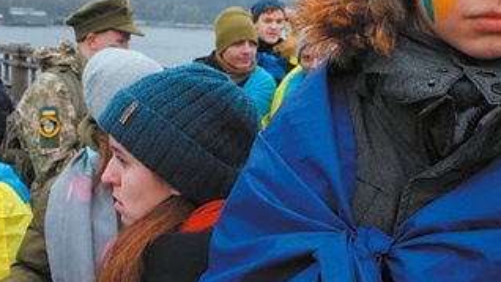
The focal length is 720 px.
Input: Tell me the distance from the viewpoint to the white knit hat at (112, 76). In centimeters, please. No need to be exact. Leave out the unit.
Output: 161
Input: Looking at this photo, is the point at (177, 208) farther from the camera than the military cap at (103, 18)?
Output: nope
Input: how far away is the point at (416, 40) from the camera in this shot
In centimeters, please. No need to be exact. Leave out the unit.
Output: 91
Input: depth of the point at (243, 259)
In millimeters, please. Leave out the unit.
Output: 898
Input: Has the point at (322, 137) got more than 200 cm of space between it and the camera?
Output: nope
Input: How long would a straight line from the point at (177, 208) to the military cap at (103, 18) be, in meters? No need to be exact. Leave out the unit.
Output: 1.35
